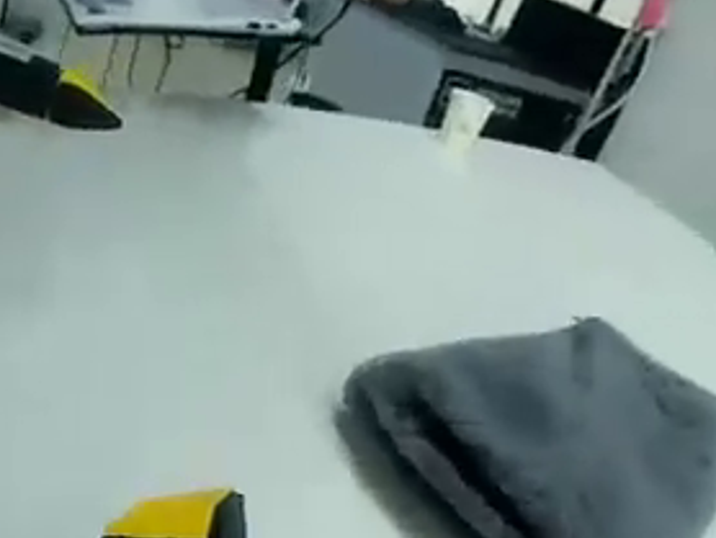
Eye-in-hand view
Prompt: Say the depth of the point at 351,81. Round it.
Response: 2.75 m.

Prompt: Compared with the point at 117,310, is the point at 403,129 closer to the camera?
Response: no

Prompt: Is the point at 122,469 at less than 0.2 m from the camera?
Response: no

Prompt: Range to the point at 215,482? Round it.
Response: Close to 0.25 m.

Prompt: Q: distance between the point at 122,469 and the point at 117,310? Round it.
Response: Approximately 0.12 m.

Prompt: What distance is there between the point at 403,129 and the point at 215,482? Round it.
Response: Best guess: 0.68 m.

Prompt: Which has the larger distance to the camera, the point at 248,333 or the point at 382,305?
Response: The point at 382,305, it's more distant.

